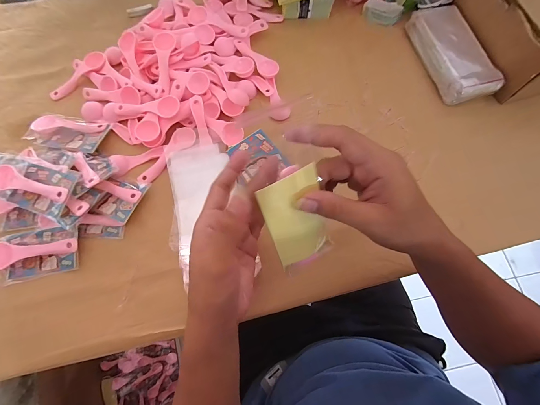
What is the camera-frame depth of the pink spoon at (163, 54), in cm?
41.5
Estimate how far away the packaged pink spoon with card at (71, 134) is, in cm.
40.0
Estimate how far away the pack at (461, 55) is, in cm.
44.5
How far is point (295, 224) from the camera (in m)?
0.239
